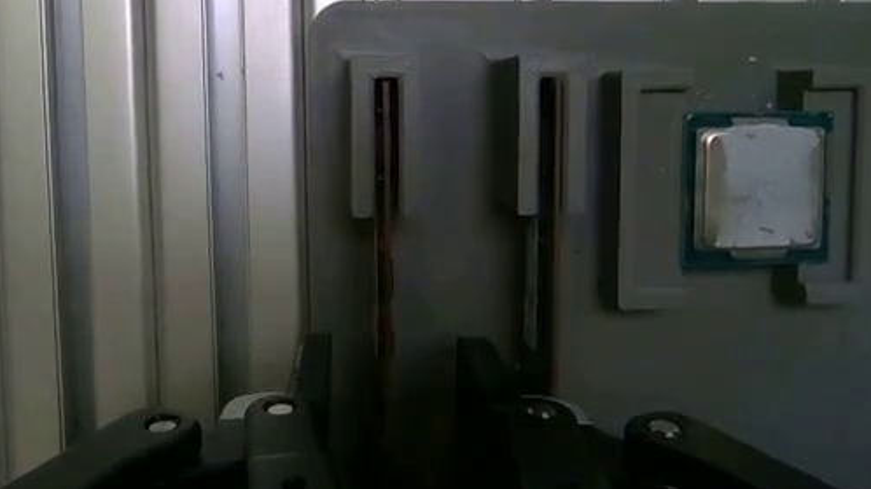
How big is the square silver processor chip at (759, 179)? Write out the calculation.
Physical size ≈ 3.2 cm
Edge pixels: (759, 121), (759, 254)
Size in pixels = 254 − 121 = 133 px
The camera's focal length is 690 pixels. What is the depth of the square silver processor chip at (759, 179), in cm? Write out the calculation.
Distance = focal length × physical size ÷ size in pixels = 690 × 3.2 ÷ 133 = 16.6 cm
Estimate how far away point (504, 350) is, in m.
0.171
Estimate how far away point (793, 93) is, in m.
0.167
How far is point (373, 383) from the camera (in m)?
0.170
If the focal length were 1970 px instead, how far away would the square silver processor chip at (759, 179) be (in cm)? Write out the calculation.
Distance = focal length × physical size ÷ size in pixels = 1970 × 3.2 ÷ 133 = 47.4 cm
